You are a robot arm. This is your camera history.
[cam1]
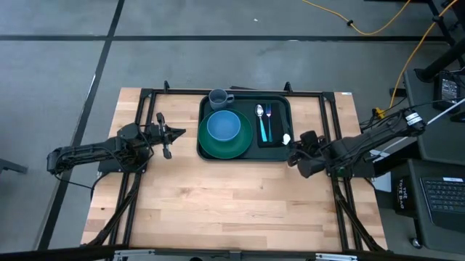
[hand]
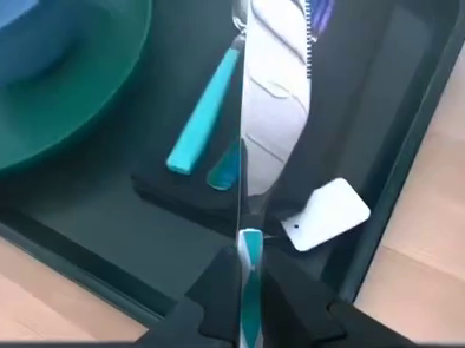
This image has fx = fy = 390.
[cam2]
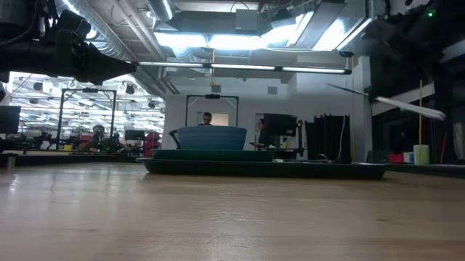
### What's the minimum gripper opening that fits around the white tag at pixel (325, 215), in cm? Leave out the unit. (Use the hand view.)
3.0

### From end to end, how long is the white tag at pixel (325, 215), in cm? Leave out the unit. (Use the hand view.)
4.7

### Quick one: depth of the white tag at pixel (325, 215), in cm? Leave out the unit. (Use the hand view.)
22.2

